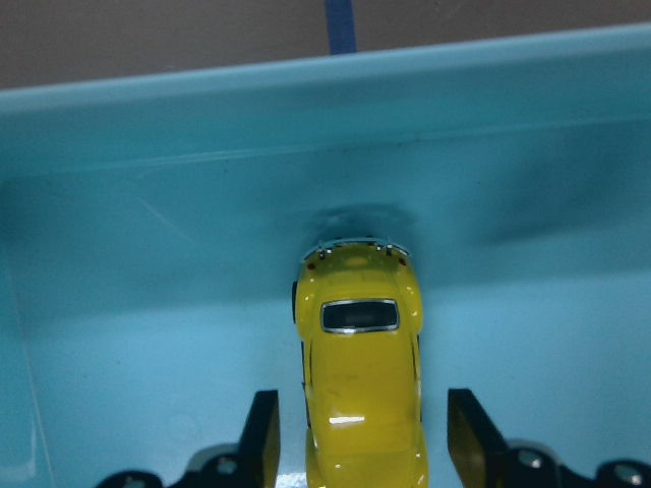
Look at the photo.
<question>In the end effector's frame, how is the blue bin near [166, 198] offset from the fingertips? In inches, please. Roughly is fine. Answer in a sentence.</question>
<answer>It's 3 in to the left, 3 in up and 1 in forward in the gripper's frame.</answer>
